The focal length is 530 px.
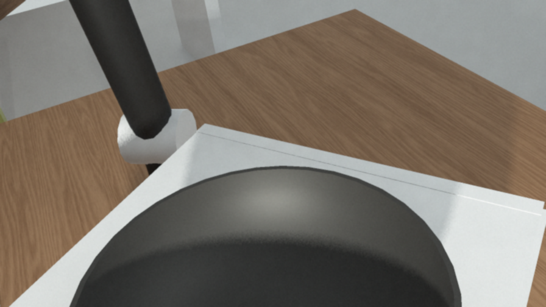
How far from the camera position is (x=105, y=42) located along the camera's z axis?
582 millimetres

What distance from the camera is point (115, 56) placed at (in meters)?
0.60

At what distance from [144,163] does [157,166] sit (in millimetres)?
19

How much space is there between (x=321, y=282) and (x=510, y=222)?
125 mm

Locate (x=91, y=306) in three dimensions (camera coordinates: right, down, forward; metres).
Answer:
(-0.088, 0.074, 0.260)

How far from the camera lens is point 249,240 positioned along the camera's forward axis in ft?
1.04

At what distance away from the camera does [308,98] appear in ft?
3.57

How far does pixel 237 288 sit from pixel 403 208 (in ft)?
0.35

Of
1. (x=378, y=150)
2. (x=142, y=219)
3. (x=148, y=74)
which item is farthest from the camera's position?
(x=378, y=150)

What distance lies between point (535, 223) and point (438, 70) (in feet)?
2.75

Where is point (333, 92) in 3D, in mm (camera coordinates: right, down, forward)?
(123, -124, 1095)

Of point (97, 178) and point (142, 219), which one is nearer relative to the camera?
point (142, 219)

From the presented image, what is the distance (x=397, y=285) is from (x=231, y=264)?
97 mm

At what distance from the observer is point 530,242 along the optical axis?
0.31 metres

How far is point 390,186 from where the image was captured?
0.37 meters

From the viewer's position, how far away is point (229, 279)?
310 millimetres

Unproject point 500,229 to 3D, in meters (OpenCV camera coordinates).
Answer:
(0.138, 0.046, 0.324)

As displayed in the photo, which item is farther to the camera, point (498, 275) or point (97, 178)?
point (97, 178)

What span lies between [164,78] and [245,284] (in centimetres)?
98.9

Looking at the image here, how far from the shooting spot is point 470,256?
1.020ft

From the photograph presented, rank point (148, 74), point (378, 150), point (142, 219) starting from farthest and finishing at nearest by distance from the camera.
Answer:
point (378, 150)
point (148, 74)
point (142, 219)

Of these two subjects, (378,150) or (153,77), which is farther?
(378,150)

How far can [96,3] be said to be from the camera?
549 mm
